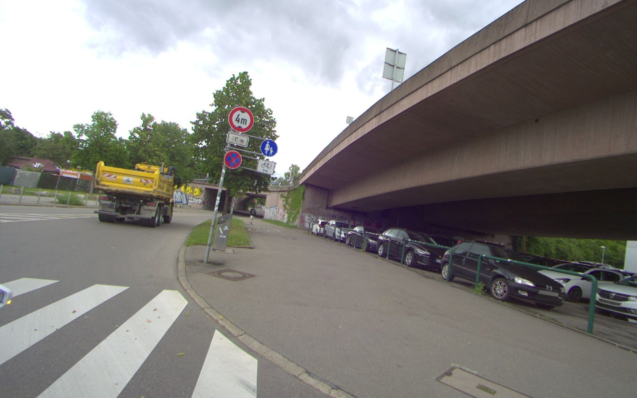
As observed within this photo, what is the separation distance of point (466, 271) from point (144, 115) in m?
50.8

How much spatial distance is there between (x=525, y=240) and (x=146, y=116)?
56989 mm

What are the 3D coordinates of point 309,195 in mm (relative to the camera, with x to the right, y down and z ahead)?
(-1277, -1538, 41111)

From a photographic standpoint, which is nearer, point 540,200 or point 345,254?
point 345,254

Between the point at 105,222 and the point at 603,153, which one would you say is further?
the point at 105,222

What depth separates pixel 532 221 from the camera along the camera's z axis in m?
27.0

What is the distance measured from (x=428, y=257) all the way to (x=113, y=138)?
4024cm

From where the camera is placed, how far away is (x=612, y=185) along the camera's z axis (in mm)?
13280

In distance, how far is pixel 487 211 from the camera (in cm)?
2992

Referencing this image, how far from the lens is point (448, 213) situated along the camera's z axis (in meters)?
36.9

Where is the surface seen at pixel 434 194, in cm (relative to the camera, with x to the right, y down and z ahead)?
(763, -86, 2172)

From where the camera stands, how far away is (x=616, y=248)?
65.3 metres

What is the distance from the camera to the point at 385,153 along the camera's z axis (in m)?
22.1

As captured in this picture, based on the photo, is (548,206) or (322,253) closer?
(322,253)

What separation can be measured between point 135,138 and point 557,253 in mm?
72846

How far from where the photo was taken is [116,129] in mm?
39499

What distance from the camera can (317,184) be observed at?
40045mm

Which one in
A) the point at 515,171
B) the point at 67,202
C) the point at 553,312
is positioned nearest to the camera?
the point at 553,312

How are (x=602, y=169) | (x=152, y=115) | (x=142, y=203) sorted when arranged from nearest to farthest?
(x=602, y=169) < (x=142, y=203) < (x=152, y=115)

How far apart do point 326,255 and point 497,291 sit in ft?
19.5

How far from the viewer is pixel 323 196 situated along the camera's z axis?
41451 mm

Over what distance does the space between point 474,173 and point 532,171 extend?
9.05ft

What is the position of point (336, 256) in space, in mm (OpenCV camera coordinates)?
(633, 1801, 12546)
